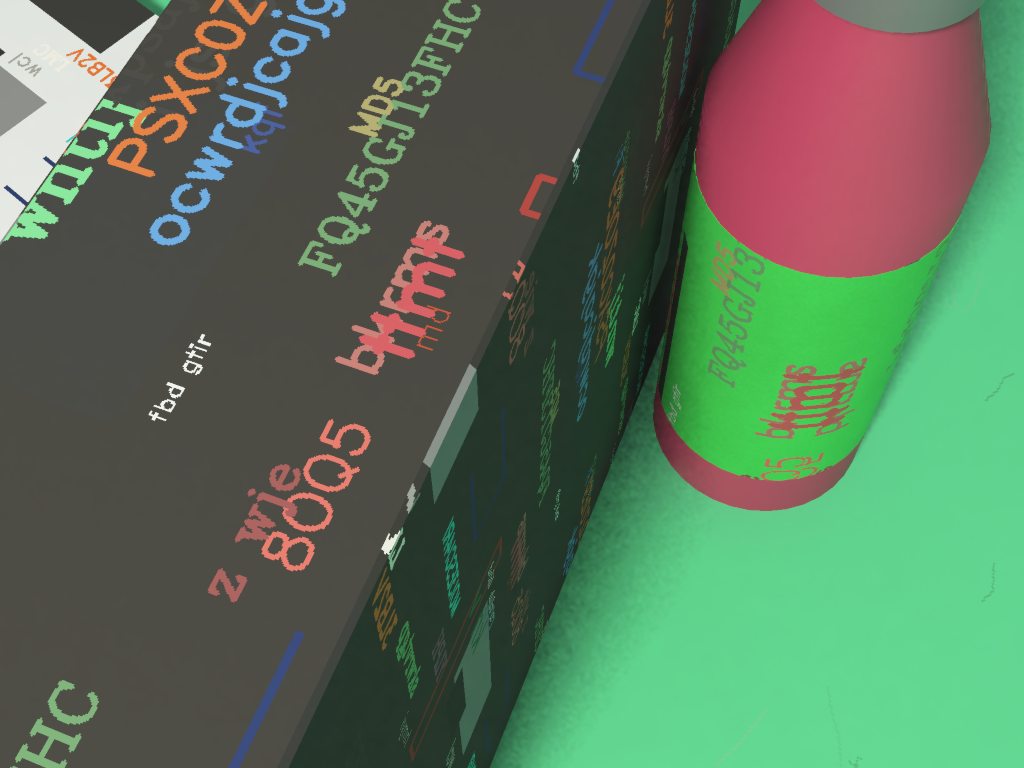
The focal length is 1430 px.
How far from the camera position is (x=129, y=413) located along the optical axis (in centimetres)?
15.5

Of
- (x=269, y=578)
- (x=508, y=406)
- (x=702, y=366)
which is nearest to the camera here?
(x=269, y=578)

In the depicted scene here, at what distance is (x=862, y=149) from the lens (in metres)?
0.217

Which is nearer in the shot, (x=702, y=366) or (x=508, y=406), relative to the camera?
(x=508, y=406)

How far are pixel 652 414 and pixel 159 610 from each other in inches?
7.75

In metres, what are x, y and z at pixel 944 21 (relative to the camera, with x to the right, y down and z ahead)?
(0.060, -0.051, 0.200)

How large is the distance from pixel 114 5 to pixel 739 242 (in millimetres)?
213

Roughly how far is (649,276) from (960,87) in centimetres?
7.8

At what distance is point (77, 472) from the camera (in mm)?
151

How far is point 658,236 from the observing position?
10.68 inches

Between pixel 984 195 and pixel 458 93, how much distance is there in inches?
8.69

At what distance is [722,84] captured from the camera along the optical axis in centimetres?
23.2

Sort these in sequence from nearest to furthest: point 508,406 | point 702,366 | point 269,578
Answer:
point 269,578, point 508,406, point 702,366

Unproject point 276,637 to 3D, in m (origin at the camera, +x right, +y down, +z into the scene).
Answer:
(-0.023, 0.025, 0.142)

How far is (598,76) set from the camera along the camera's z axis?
179 mm

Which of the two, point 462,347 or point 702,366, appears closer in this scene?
point 462,347

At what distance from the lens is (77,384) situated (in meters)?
0.157

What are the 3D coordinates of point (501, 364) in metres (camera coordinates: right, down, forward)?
(-0.001, -0.002, 0.170)

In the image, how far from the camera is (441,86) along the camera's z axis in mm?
178

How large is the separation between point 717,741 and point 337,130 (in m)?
0.166

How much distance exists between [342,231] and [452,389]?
2.5cm

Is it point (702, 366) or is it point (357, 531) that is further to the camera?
point (702, 366)

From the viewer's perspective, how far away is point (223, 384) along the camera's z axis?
0.157 metres
